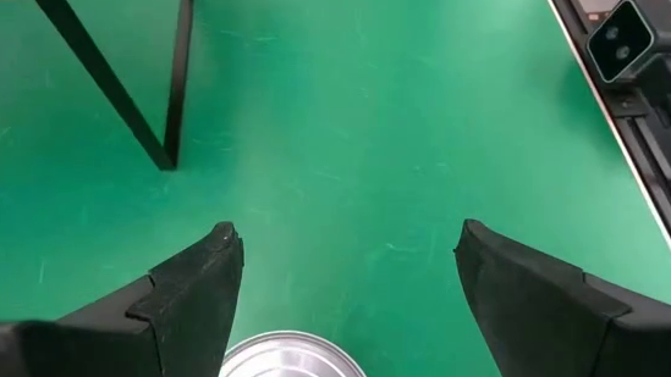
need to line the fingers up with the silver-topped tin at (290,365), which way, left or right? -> Left, judging by the image.
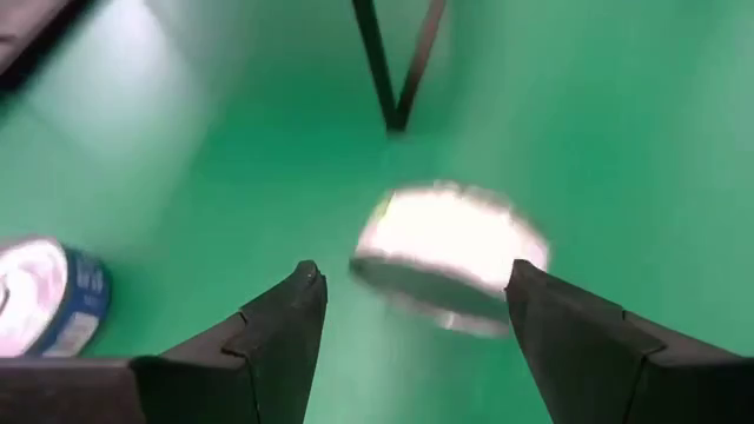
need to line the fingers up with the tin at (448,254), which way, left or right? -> Right, judging by the image.
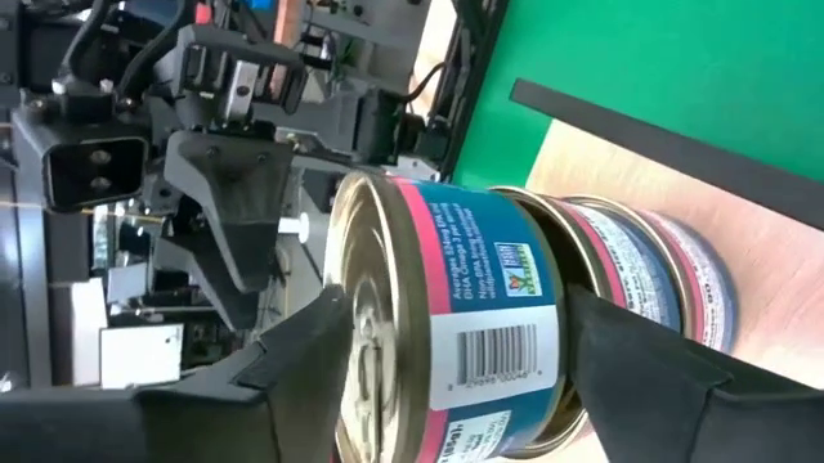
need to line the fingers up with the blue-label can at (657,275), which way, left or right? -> Right, judging by the image.
